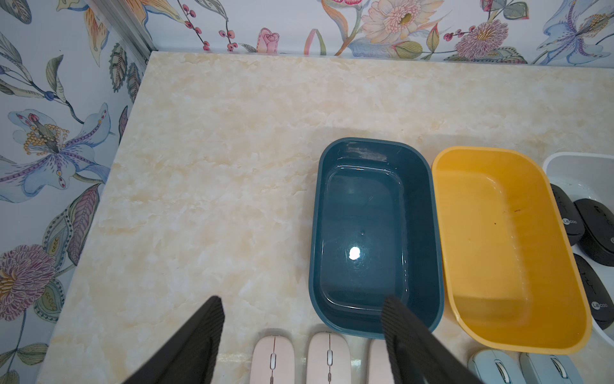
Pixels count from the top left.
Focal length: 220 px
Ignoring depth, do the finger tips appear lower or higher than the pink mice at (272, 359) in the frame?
higher
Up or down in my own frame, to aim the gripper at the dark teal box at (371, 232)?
down
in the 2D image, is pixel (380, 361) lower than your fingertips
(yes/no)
yes
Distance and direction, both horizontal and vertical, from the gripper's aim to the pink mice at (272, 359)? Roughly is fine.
4 centimeters to the left / 22 centimeters down
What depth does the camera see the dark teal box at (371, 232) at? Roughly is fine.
34 centimeters
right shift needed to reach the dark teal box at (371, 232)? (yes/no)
yes
